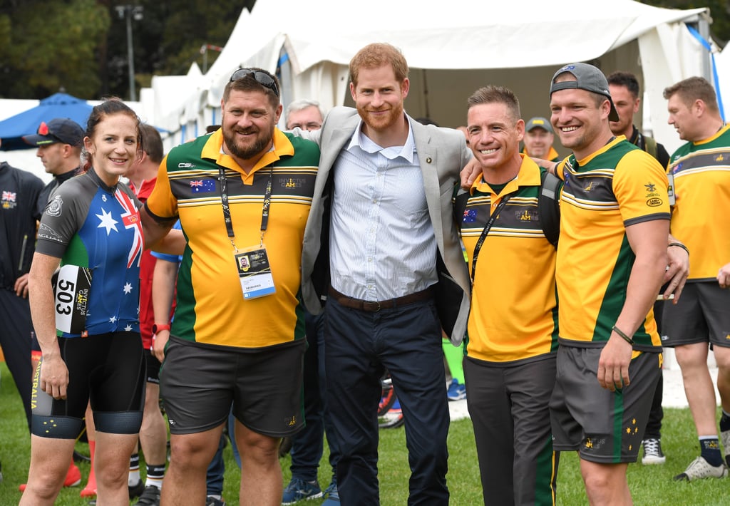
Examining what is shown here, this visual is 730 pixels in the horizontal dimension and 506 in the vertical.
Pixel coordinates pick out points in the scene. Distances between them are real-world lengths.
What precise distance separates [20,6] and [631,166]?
130 ft

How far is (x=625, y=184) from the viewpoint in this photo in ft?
10.8

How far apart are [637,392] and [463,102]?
9.71 meters

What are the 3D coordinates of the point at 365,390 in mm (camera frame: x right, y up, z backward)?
(2, -660, -4098)

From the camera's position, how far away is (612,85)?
588 centimetres

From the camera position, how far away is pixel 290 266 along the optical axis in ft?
12.9

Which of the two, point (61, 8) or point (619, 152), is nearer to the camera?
point (619, 152)

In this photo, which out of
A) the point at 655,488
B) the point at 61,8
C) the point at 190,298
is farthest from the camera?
the point at 61,8

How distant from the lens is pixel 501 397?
3725 millimetres

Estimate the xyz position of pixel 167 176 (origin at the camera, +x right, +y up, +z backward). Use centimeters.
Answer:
(-92, 36, -399)

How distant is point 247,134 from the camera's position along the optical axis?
383 cm

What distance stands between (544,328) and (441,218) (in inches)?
27.2

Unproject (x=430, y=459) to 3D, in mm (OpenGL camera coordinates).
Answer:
(305, -954, -3963)

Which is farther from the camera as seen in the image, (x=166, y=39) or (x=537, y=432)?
(x=166, y=39)

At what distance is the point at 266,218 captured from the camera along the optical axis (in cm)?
386

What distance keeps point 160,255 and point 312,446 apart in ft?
4.94

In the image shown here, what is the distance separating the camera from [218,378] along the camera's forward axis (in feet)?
12.6

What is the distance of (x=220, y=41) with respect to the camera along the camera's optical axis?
39062mm

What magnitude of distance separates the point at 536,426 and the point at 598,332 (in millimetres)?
516

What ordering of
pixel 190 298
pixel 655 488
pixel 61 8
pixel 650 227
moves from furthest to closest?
pixel 61 8, pixel 655 488, pixel 190 298, pixel 650 227

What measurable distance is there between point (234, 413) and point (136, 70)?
42899 millimetres

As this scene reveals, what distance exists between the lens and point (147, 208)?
4168mm

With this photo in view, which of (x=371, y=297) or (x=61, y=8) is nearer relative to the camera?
(x=371, y=297)
